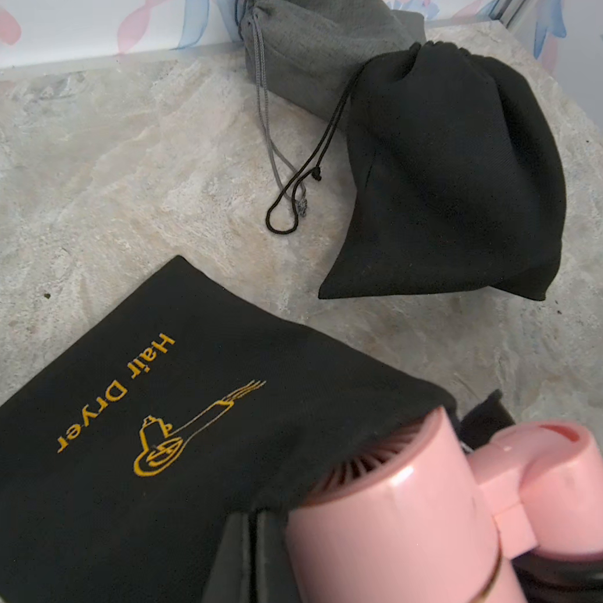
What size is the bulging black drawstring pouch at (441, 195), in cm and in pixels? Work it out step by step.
Real size ≈ 17.1 cm
Edges: (441, 292), (443, 43)
Size in pixels = √((443 − 441)² + (292 − 43)²) = 249 px
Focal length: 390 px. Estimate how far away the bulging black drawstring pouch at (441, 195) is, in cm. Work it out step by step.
Distance from the camera = focal length × real size / size in pixels = 390 × 17.1 / 249 = 26.8 cm
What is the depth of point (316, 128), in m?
0.417
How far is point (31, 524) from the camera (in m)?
0.212
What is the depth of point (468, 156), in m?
0.269
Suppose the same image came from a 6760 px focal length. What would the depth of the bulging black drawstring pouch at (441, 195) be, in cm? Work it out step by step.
Distance from the camera = focal length × real size / size in pixels = 6760 × 17.1 / 249 = 464.2 cm
